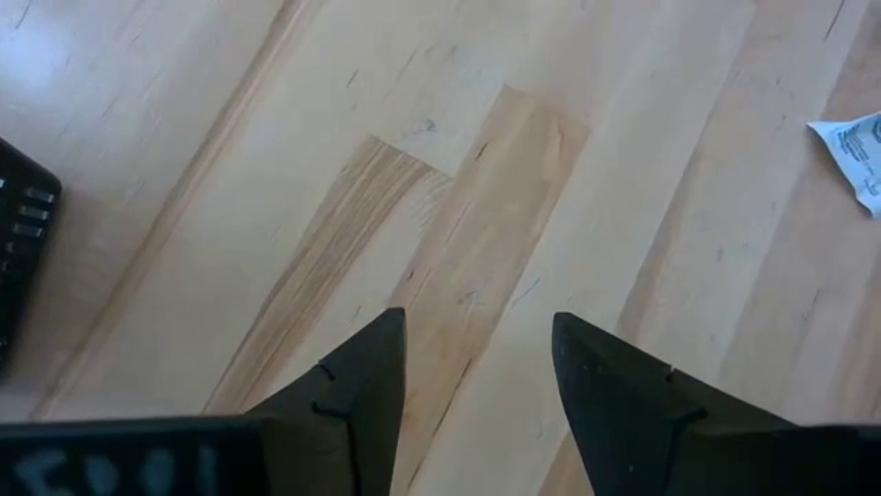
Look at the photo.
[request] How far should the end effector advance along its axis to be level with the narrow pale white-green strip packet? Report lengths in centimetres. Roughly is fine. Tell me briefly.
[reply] Approximately 10 centimetres.
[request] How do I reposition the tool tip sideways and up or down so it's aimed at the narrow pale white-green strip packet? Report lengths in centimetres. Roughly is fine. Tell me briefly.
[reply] The move is 17 centimetres to the right and 4 centimetres up.
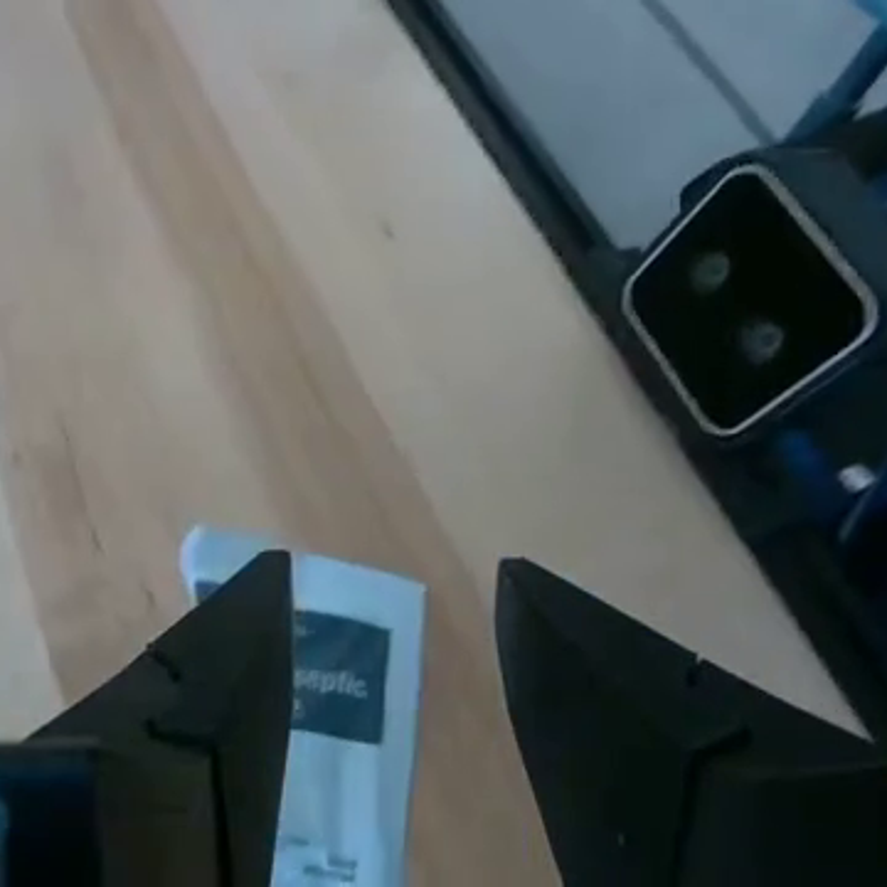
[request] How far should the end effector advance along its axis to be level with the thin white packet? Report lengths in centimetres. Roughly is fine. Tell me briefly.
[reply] Approximately 3 centimetres.
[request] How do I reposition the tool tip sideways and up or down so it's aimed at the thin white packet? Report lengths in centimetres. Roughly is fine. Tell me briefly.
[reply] The move is 1 centimetre to the left and 2 centimetres down.
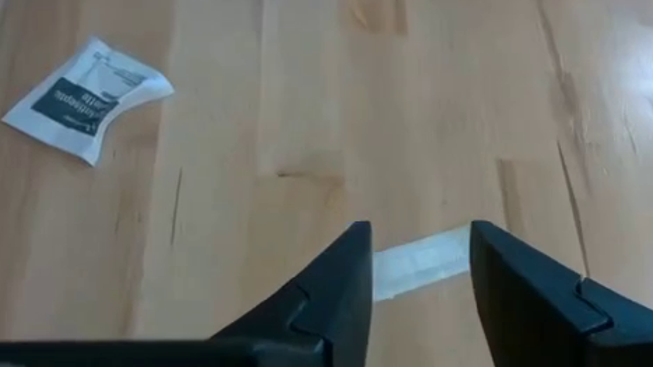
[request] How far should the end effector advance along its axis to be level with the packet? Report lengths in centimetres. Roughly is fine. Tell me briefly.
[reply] Approximately 12 centimetres.
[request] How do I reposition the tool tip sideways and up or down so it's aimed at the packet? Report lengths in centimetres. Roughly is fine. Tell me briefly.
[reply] The move is 15 centimetres to the left and 2 centimetres up.
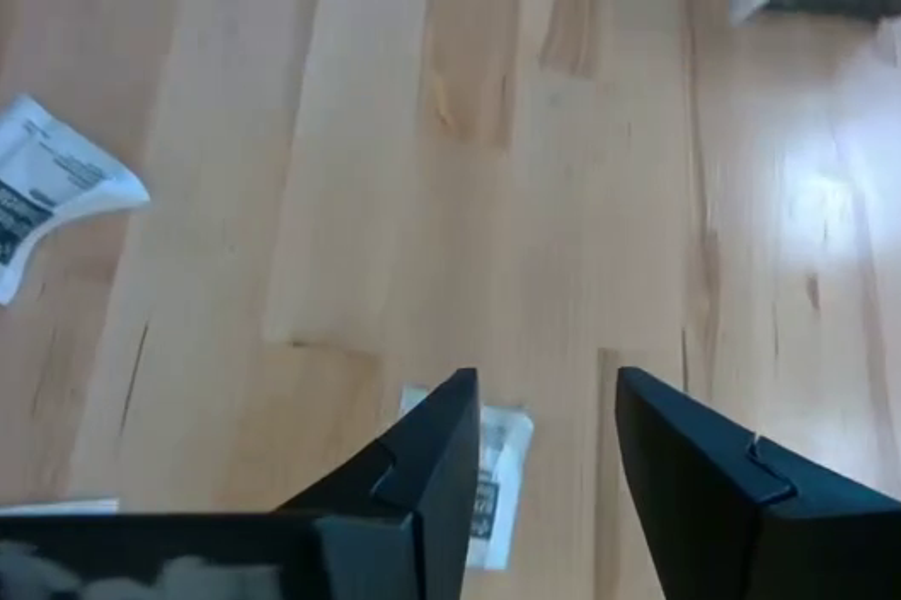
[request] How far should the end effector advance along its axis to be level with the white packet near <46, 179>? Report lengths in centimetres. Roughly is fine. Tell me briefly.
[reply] Approximately 8 centimetres.
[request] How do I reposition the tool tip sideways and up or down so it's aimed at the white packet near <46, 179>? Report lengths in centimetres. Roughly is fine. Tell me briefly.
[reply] The move is 16 centimetres to the left and 3 centimetres up.
